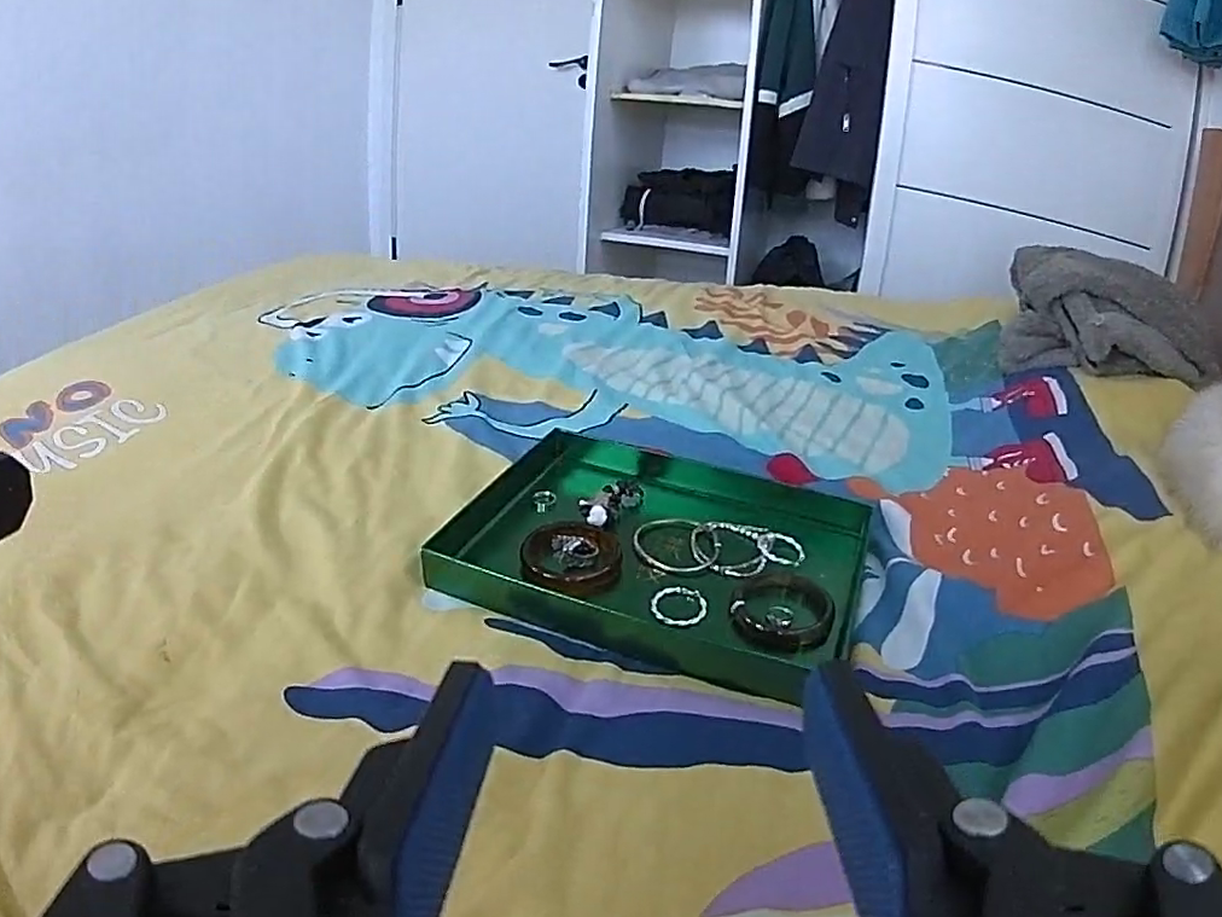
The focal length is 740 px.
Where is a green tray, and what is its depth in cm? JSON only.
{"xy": [704, 649], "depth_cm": 45.6}
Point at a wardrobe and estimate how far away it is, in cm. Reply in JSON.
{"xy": [1039, 109], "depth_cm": 133.3}
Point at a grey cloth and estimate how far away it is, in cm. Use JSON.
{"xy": [1093, 311], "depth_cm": 80.0}
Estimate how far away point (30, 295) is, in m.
1.360
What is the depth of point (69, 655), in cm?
39.7
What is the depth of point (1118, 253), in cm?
140.5
